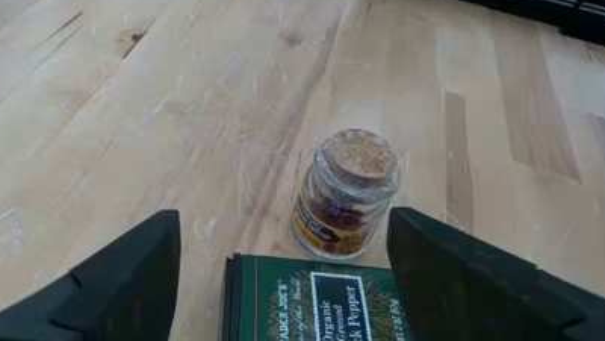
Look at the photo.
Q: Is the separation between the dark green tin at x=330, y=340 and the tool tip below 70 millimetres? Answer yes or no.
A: No
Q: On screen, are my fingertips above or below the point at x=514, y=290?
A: Above
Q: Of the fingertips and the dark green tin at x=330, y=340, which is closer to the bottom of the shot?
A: The dark green tin at x=330, y=340
